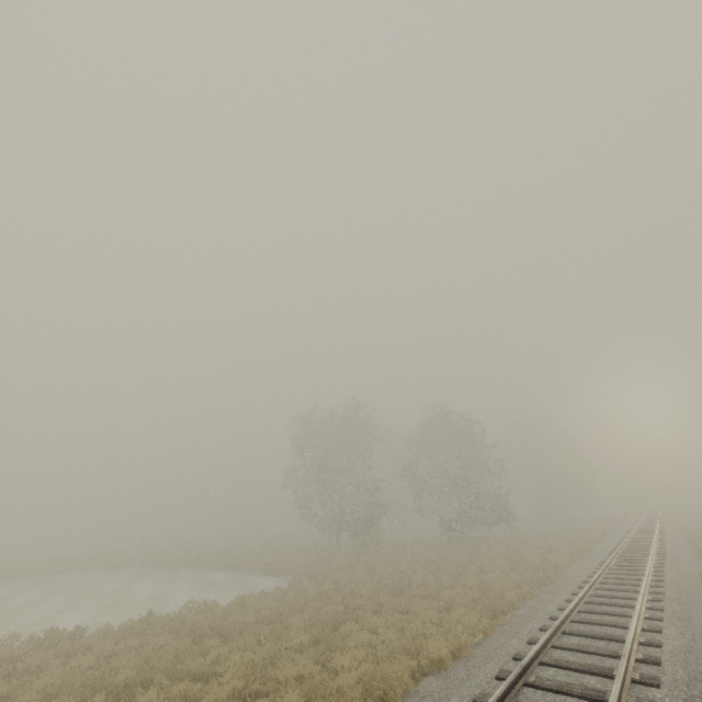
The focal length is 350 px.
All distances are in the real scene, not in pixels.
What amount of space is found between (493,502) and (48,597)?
3391cm

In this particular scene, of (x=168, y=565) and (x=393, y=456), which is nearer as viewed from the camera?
(x=168, y=565)

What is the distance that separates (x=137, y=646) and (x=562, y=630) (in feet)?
41.3

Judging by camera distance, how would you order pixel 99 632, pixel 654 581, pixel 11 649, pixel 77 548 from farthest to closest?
pixel 77 548, pixel 654 581, pixel 99 632, pixel 11 649

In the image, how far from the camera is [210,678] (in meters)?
8.63

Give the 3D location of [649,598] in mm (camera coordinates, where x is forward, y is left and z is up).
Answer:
(11016, -9380, -7763)

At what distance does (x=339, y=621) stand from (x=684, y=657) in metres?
9.58

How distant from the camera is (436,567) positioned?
64.3ft

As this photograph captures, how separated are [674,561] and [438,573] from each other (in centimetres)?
1126

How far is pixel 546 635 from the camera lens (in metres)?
8.11

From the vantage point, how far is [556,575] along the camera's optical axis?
16219 millimetres

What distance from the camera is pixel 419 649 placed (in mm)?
9555

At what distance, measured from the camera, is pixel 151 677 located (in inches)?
332

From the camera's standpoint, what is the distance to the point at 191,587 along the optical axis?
22234 mm

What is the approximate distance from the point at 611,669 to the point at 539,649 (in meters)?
1.26

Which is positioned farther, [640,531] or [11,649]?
[640,531]

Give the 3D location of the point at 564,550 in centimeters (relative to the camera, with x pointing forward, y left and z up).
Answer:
(2434, -1480, -1381)

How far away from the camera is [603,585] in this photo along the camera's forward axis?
13.2 m

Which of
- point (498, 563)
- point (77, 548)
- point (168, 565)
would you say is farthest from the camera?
point (77, 548)

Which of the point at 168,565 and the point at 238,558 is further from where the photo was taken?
the point at 168,565

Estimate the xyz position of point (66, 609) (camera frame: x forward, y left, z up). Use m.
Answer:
(19.11, 15.50, -14.06)
